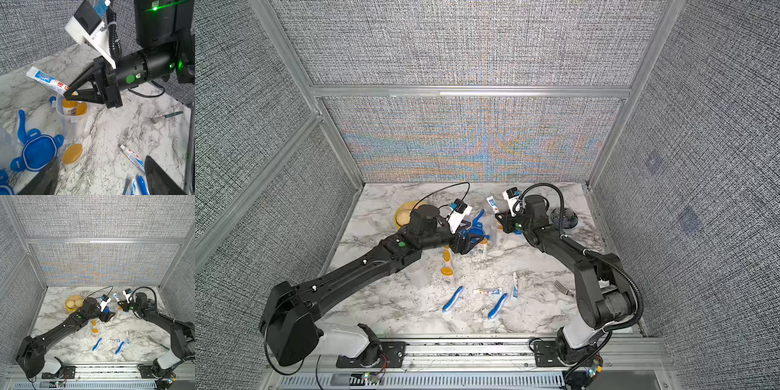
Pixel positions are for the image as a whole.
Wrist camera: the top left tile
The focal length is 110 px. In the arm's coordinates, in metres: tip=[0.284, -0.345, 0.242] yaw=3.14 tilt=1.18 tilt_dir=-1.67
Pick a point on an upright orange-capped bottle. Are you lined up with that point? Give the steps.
Upright orange-capped bottle: pixel (72, 155)
Going straight down, the gripper lands at: (79, 184)
Offset right in the picture: about -0.025 m
Offset up in the picture: about 0.032 m
Picture right, in the arm's axes = (cos(yaw), sin(yaw)) = (cos(3.14), sin(3.14)) = (-1.000, 0.002)
Picture up, in the arm's axes = (-sin(yaw), cos(yaw)) = (-0.002, -1.000)
Move = offset right * picture right + offset up * picture up = -0.025 * (-1.000, 0.002) + 0.032 * (-0.002, -1.000) = (0.025, -0.032) m
New position = tip + move = (0.284, -0.345) + (0.025, -0.032) = (0.309, -0.377) m
Length of the move = sqrt(0.025^2 + (-0.032)^2) = 0.041 m
Lined up (within 0.02 m)? 0.041 >= 0.02, so no
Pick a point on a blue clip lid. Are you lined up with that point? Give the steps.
Blue clip lid: pixel (38, 151)
Going straight down, the gripper lands at: (79, 184)
Offset right in the picture: about -0.114 m
Offset up in the picture: about 0.064 m
Picture right, in the arm's axes = (cos(yaw), sin(yaw)) = (cos(3.14), sin(3.14)) = (-1.000, 0.002)
Picture up, in the arm's axes = (-sin(yaw), cos(yaw)) = (-0.002, -1.000)
Move = offset right * picture right + offset up * picture up = -0.114 * (-1.000, 0.002) + 0.064 * (-0.002, -1.000) = (0.114, -0.064) m
New position = tip + move = (0.284, -0.345) + (0.114, -0.064) = (0.398, -0.409) m
Length of the move = sqrt(0.114^2 + (-0.064)^2) = 0.131 m
Lined up (within 0.02 m)? 0.131 >= 0.02, so no
